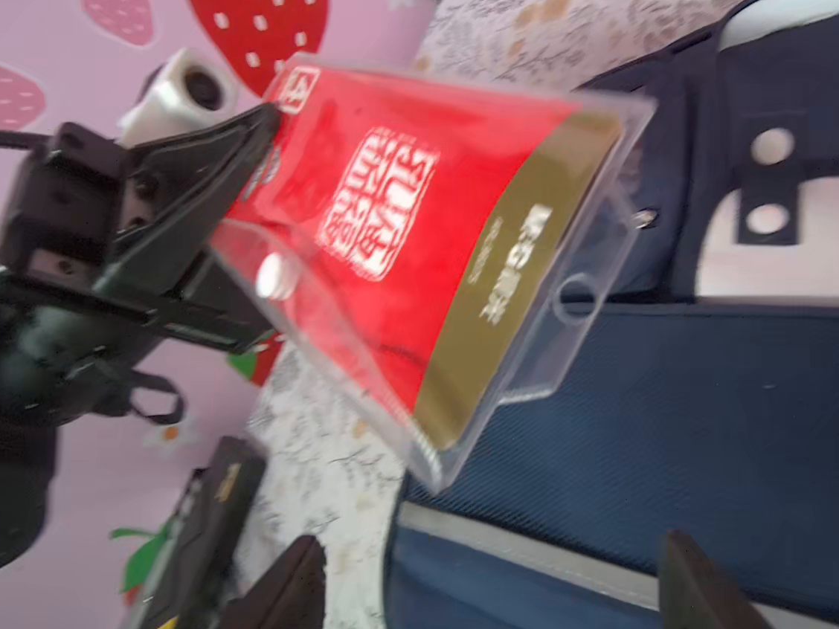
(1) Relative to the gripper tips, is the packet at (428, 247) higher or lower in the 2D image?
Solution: higher
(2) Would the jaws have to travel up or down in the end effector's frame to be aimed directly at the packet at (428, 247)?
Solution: up
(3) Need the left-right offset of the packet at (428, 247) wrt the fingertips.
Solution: 1.3 centimetres to the left
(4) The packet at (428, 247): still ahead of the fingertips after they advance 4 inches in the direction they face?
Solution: no
